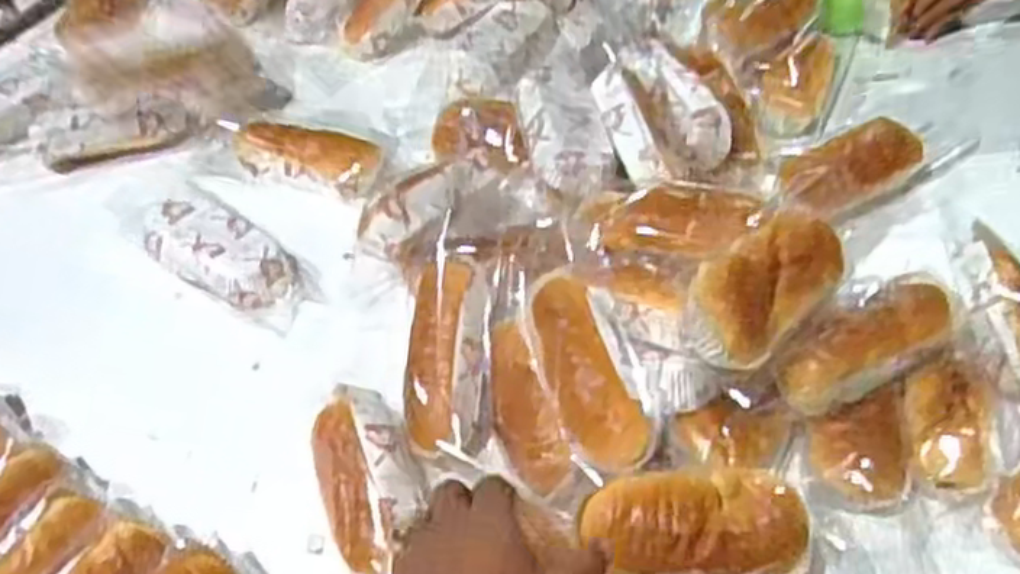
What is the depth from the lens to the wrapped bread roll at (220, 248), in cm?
87.9
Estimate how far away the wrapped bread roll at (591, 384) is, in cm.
69.6
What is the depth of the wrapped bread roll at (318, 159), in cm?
95.4
